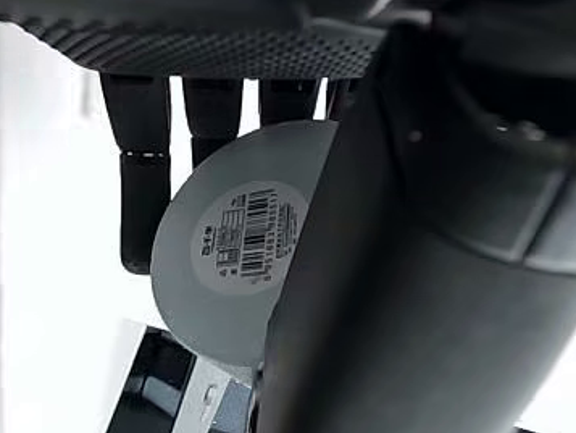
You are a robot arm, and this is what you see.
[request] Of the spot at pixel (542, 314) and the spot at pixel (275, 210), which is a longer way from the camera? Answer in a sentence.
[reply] The spot at pixel (275, 210) is deeper.
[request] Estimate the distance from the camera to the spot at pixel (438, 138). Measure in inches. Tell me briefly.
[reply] Estimated at 1.8 inches.
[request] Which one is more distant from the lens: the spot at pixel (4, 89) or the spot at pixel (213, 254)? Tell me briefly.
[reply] Farther: the spot at pixel (4, 89)
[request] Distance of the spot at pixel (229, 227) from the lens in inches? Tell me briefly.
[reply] 4.8 inches.
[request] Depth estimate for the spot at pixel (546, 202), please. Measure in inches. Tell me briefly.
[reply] Estimated at 1.7 inches.
